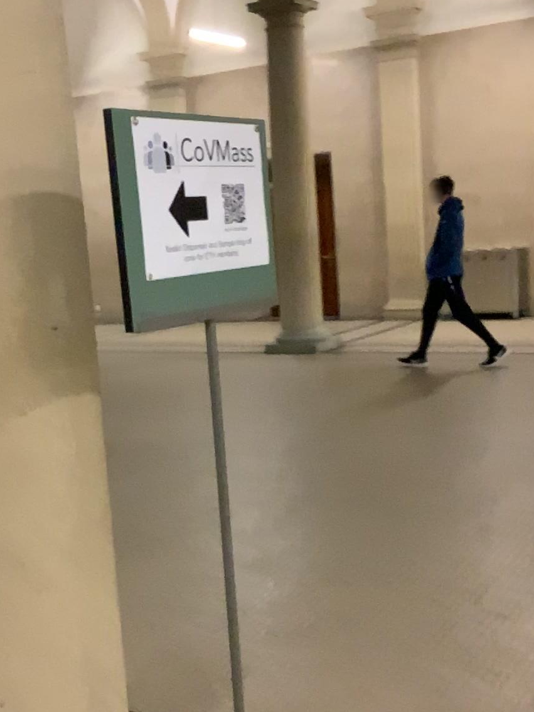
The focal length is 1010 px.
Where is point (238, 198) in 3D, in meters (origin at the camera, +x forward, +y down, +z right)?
(2.07, -0.32, -0.06)

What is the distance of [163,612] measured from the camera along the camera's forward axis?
13.8 ft

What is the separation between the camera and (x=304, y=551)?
15.6 feet

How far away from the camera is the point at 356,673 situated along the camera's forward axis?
11.6 feet

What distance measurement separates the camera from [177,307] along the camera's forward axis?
6.33 ft

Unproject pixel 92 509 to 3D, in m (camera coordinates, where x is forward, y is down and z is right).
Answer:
(2.20, 0.34, -0.38)

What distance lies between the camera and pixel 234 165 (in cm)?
206

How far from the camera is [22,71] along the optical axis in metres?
2.01

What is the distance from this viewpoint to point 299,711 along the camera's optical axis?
327 cm

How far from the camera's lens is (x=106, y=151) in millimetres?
1775

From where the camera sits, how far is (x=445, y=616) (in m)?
3.97

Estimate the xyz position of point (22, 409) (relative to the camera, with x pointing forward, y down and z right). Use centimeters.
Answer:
(204, 11, -50)
